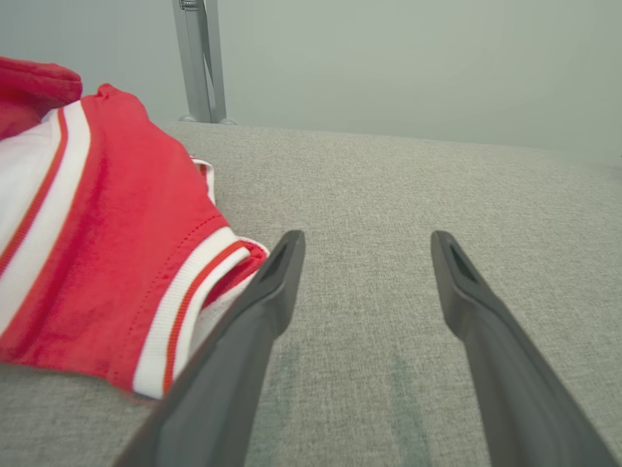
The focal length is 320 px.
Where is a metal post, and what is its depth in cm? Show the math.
Position in the image: (197, 65)
Edges: (181, 62), (220, 59)
Apparent size = sqrt((220 - 181)^2 + (62 - 59)^2) = 39 px
Real size ≈ 6.1 cm
Depth = focal length * real size / apparent size = 320 * 6.1 / 39 = 50.1 cm
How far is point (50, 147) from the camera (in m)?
0.14
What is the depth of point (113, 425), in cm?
10.2
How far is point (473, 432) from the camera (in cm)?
11.8
